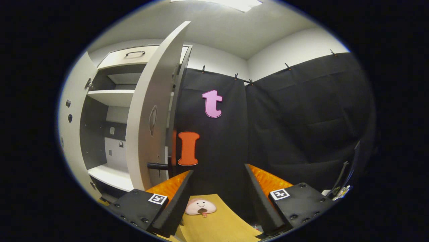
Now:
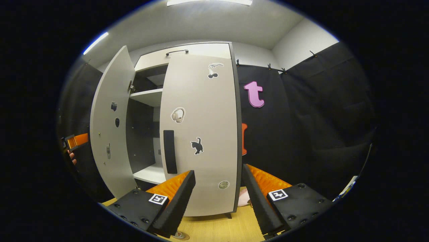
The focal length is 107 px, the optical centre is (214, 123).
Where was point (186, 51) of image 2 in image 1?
[143, 52]
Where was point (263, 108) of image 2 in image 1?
[219, 119]
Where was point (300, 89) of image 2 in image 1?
[263, 103]
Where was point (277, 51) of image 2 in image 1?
[251, 62]
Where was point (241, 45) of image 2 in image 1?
[217, 52]
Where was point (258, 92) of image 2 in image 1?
[217, 102]
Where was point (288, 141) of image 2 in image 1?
[243, 154]
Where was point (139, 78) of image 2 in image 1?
[100, 76]
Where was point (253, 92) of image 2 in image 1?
[211, 101]
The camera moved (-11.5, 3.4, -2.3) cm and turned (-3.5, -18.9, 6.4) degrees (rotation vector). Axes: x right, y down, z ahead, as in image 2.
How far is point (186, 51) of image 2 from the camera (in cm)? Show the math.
In image 1: (143, 52)
Lens distortion: too large to triangulate
Depth: about 39.4 cm
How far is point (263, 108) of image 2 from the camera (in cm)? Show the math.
In image 1: (219, 119)
Lens distortion: small
Without the rotation = (219, 119) rotated by (3.5, 18.9, -6.4) degrees = (255, 109)
Disparity in x = 255 - 263 = -8 px, too small to triangulate
Depth: about 94.2 cm
